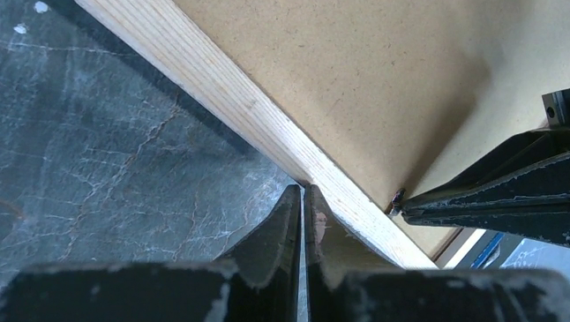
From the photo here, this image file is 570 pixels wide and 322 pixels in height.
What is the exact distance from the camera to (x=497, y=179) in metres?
0.181

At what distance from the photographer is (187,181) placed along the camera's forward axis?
14.3 centimetres

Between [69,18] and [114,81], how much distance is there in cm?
2.0

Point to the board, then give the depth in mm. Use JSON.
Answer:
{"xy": [349, 37], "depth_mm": 137}

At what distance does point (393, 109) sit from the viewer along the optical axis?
0.550 ft

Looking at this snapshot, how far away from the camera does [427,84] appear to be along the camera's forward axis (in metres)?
0.171

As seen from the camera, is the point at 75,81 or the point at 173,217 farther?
the point at 173,217

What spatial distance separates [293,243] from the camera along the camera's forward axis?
93mm

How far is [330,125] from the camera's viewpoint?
153 millimetres

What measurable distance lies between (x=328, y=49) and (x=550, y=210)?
111 millimetres

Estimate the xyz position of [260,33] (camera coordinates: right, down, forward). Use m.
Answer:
(-0.008, -0.040, 0.119)

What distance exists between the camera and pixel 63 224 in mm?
127

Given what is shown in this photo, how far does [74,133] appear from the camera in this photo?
11.5 centimetres

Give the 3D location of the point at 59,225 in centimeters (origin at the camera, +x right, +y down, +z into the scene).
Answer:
(-7.2, 2.1, 12.7)

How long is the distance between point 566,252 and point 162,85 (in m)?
0.570

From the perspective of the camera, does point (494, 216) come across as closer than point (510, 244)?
Yes

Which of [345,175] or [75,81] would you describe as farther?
[345,175]
